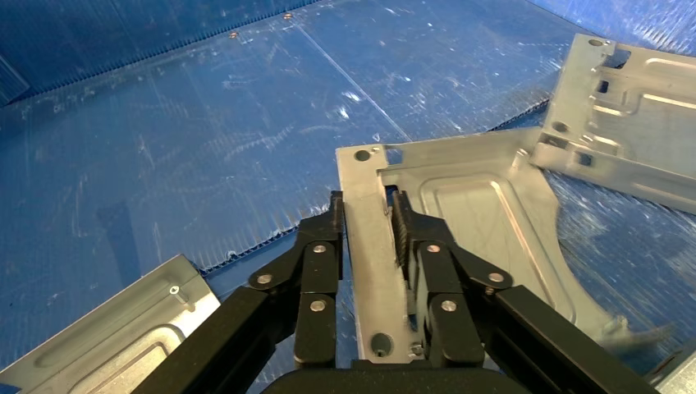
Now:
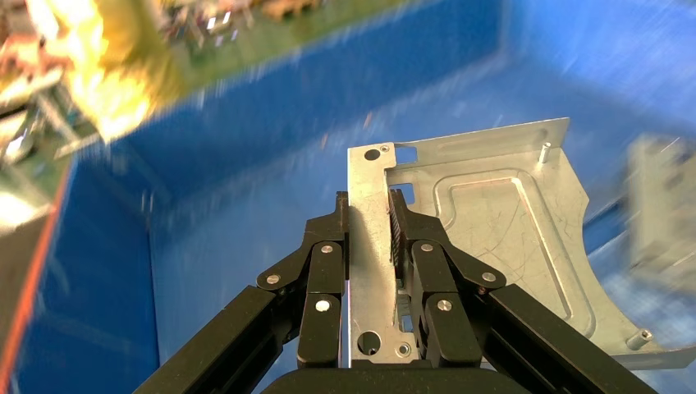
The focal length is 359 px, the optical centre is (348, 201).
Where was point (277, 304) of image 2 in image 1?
on the gripper
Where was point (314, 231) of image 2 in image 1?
on the gripper
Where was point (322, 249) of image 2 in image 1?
on the gripper
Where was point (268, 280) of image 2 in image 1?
on the gripper
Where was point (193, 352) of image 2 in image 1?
on the gripper
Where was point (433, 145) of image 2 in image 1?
moved
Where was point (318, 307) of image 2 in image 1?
on the gripper
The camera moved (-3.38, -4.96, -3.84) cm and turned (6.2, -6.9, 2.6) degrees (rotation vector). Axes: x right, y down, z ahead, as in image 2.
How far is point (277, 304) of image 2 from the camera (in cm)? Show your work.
Same point in image 1: it moves with the camera, so can't triangulate
Depth by eye ≈ 10.3 cm
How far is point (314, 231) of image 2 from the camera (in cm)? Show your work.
Same point in image 1: it moves with the camera, so can't triangulate
Depth by eye ≈ 13.5 cm
